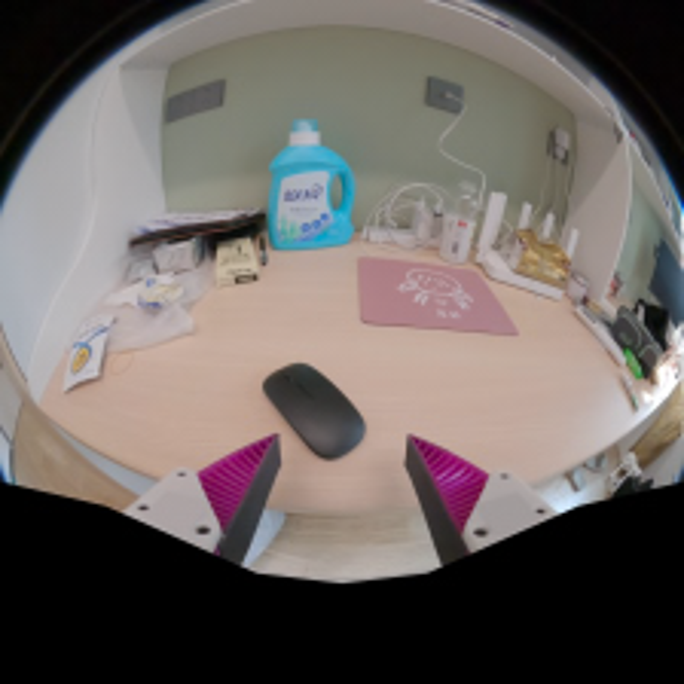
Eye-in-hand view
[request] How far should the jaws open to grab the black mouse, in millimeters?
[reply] About 50 mm.
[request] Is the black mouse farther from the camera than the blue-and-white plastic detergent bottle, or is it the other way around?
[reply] The blue-and-white plastic detergent bottle.
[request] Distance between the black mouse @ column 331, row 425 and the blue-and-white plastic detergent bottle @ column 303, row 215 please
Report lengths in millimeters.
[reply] About 411 mm.
